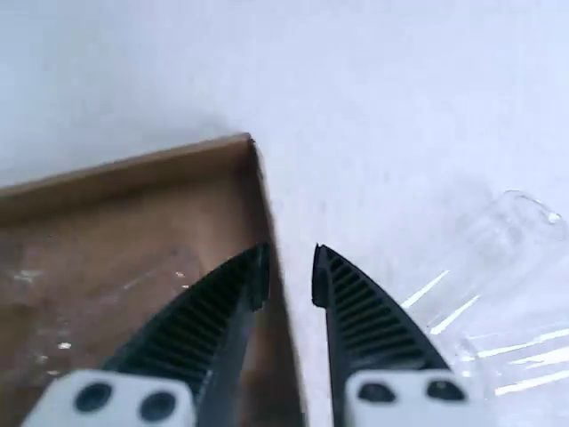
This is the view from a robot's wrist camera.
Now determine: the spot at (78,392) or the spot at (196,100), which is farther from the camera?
the spot at (196,100)
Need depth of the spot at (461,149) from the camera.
approx. 251 millimeters
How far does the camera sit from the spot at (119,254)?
approx. 251 millimeters
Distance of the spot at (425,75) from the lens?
approx. 260 millimeters
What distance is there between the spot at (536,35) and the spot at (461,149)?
approx. 92 millimeters
